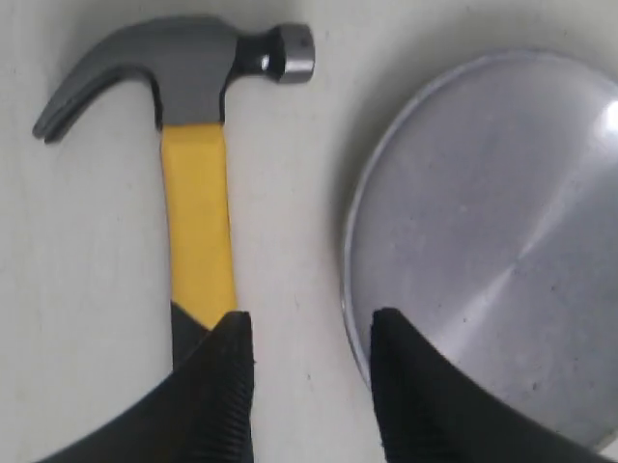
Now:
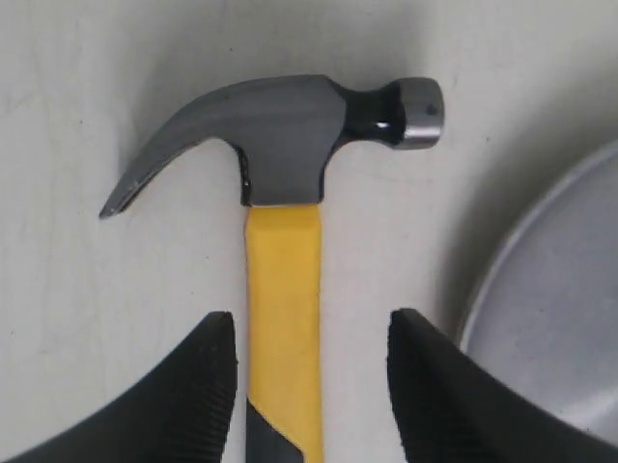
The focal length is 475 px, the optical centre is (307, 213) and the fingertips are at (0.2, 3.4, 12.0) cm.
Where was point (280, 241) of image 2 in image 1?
[191, 153]
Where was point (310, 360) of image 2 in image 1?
[223, 253]
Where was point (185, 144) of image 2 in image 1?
[106, 71]
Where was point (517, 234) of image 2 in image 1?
[380, 146]
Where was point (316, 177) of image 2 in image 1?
[216, 100]
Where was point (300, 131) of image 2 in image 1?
[200, 60]
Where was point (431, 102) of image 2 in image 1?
[303, 37]
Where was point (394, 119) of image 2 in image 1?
[275, 55]
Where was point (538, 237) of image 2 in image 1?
[399, 150]
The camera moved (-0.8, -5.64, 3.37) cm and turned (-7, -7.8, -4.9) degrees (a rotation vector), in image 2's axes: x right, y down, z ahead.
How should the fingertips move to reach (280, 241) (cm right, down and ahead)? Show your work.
Match in image 1: (191, 153)
Lens distortion: small
Corrected for the turn = (191, 153) rotated by (7, 7.8, 4.9) degrees = (264, 88)
Parallax in y = 88 - 241 = -153 px
Pixels from centre = 88 - 213 = -125 px
Depth = (focal length * move down - pixels from centre * move ahead) / parallax = (475 * (-5.64) - (-125) * 3.37) / (-153) = (-2679 - (-421.25)) / (-153) = -2257.75 / (-153) = 14.8 cm
Right of the camera = (x - centre x) * depth / focal length = (280 - 307) * 14.8 / 475 = -0.8 cm
Down from the camera = (y - centre y) * depth / focal length = (241 - 213) * 14.8 / 475 = 0.9 cm
Offset = (right, down, depth) - fingertips = (-0.8, 0.9, 14.8) - (0.2, 3.4, 12.0) = (-1.0, -2.5, 2.8) cm
If I closed now, would that point be between the fingertips? no
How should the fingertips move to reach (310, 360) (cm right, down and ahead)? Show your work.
Match in image 1: (223, 253)
Lens distortion: small
Corrected for the turn = (223, 253) rotated by (7, 7.8, 4.9) degrees = (288, 190)
Parallax in y = 190 - 360 = -170 px
Pixels from centre = 190 - 213 = -23 px
Depth = (focal length * move down - pixels from centre * move ahead) / parallax = (475 * (-5.64) - (-23) * 3.37) / (-170) = (-2679 - (-77.51)) / (-170) = -2601.49 / (-170) = 15.3 cm
Right of the camera = (x - centre x) * depth / focal length = (310 - 307) * 15.3 / 475 = 0.1 cm
Down from the camera = (y - centre y) * depth / focal length = (360 - 213) * 15.3 / 475 = 4.7 cm
Offset = (right, down, depth) - fingertips = (0.1, 4.7, 15.3) - (0.2, 3.4, 12.0) = (-0.1, 1.3, 3.3) cm
If I closed now, would that point be between the fingertips? no
